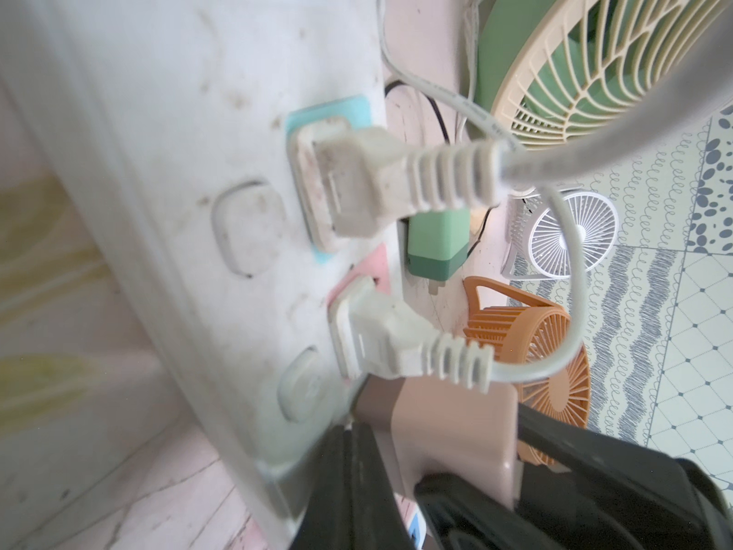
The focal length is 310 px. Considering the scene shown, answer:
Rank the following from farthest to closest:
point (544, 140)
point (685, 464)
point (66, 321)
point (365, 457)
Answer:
point (544, 140) > point (685, 464) > point (365, 457) > point (66, 321)

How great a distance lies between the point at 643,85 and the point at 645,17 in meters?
0.049

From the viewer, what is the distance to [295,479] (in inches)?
3.08

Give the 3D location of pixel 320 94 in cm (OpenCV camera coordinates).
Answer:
(-1.0, -3.7, 6.6)

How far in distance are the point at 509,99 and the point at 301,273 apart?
192 millimetres

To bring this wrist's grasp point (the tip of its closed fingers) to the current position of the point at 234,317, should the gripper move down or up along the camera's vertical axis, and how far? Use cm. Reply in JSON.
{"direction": "up", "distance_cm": 4.1}

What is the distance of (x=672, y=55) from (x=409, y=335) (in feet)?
0.726

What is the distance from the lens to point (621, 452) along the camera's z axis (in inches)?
4.80

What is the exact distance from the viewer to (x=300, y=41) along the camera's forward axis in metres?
0.059

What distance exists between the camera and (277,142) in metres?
0.059

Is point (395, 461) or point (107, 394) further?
point (395, 461)

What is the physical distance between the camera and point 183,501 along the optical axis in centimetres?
8.6

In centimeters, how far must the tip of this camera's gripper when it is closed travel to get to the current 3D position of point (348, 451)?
1.4

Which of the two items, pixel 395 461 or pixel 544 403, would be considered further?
pixel 544 403

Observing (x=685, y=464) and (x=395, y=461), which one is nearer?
(x=395, y=461)

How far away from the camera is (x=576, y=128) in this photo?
0.729 ft

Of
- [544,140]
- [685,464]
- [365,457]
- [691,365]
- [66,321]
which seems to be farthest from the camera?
[691,365]

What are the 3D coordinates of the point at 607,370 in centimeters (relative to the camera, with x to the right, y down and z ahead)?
(42.9, 15.9, 57.4)

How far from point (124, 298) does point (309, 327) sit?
4.1 cm

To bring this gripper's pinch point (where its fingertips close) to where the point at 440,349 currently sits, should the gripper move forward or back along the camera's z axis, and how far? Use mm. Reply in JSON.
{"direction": "back", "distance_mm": 20}

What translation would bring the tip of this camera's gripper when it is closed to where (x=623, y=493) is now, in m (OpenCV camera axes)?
(0.095, 0.024, 0.018)

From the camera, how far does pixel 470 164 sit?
0.182 ft

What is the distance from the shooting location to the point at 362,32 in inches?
2.91

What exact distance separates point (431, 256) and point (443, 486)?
109 mm

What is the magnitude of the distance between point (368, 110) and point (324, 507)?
0.088m

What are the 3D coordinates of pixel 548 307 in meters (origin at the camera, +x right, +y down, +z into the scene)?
(0.153, 0.026, 0.268)

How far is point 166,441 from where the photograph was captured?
0.260 feet
